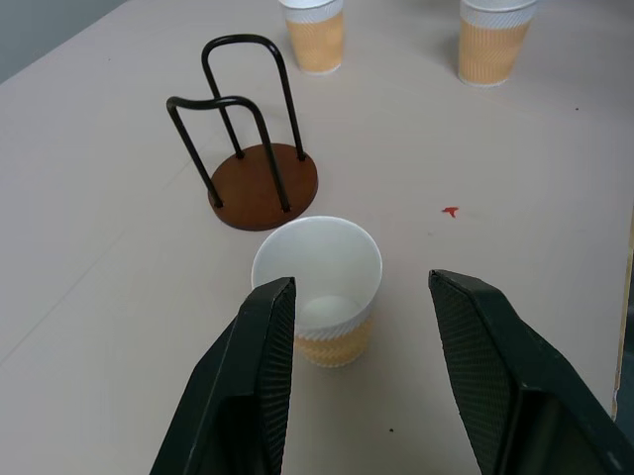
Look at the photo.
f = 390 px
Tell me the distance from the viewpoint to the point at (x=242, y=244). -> 32.0 cm
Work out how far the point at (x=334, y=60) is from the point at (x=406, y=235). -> 24.2 cm
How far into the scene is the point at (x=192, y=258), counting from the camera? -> 31.8 cm
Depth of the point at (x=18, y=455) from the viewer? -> 24.9 cm
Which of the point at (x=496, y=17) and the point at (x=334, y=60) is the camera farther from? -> the point at (x=334, y=60)
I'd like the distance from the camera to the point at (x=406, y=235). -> 30.3 cm
